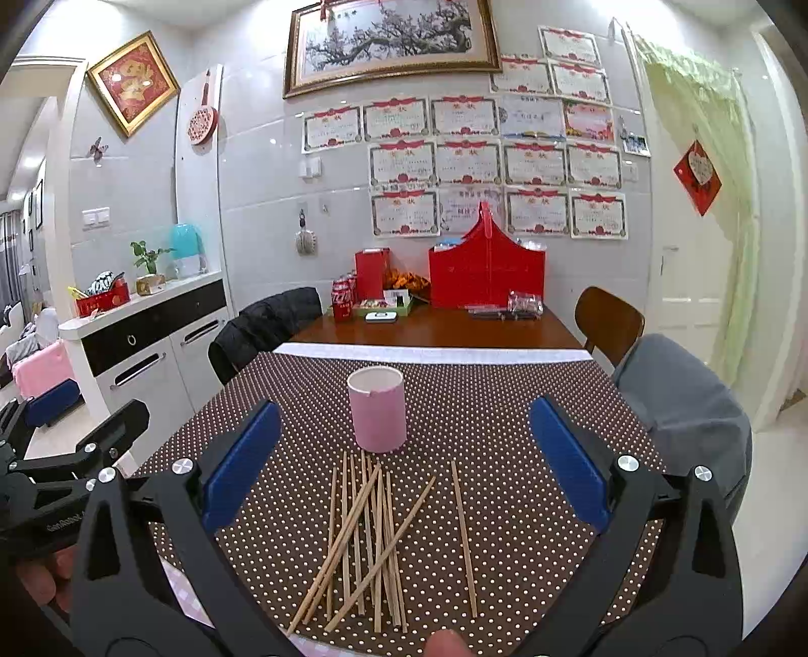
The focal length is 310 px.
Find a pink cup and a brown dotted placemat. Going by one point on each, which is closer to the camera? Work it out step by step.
Pink cup: at (366, 393), depth: about 39.4 cm
Brown dotted placemat: at (467, 414), depth: about 50.3 cm
Depths: 39.4 < 50.3
Closer to the camera: pink cup
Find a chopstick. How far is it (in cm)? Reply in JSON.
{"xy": [469, 573], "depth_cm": 22.5}
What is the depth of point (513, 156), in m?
1.065
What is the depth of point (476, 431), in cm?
45.6
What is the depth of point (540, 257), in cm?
98.1
